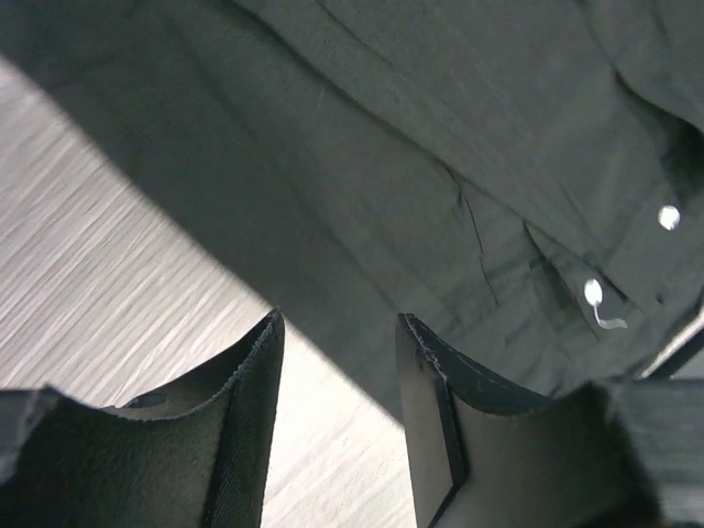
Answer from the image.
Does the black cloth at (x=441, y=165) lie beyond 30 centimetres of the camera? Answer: no
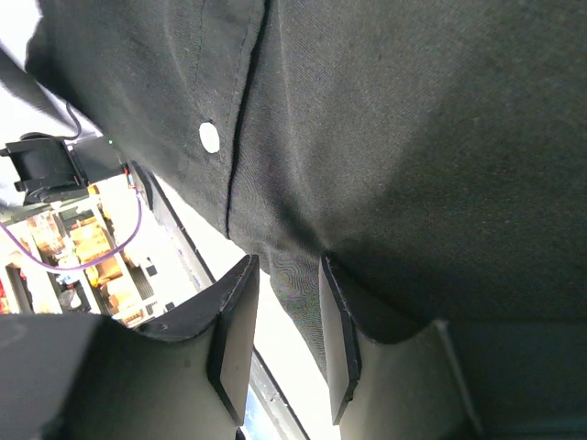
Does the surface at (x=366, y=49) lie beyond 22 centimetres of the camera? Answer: no
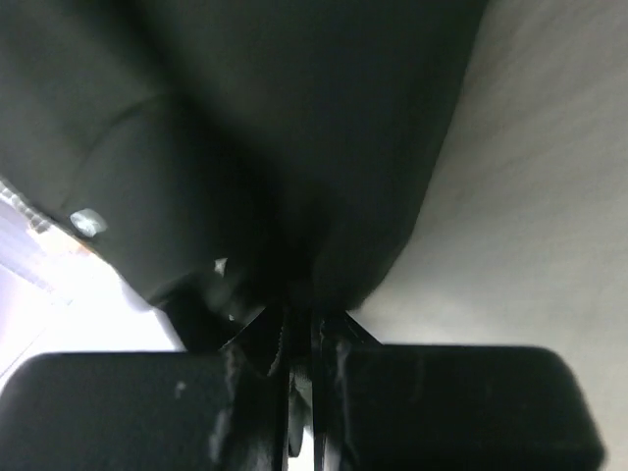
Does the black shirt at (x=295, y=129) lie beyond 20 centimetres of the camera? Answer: no
